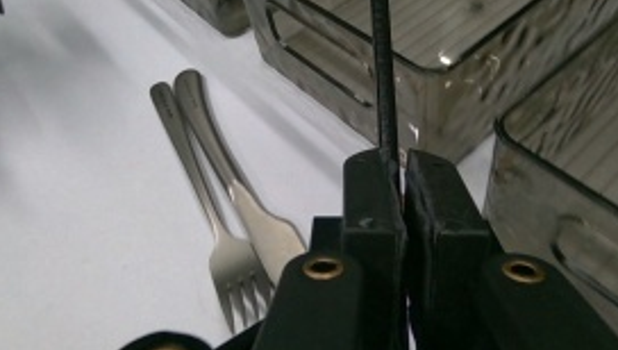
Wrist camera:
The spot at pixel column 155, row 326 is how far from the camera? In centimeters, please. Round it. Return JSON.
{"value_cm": 23}
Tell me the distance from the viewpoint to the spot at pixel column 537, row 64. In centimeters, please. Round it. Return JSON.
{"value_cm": 24}
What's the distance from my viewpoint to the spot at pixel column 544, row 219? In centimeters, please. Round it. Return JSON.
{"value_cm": 17}
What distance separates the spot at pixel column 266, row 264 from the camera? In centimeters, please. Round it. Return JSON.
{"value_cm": 23}
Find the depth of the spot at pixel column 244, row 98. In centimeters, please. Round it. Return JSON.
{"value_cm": 30}
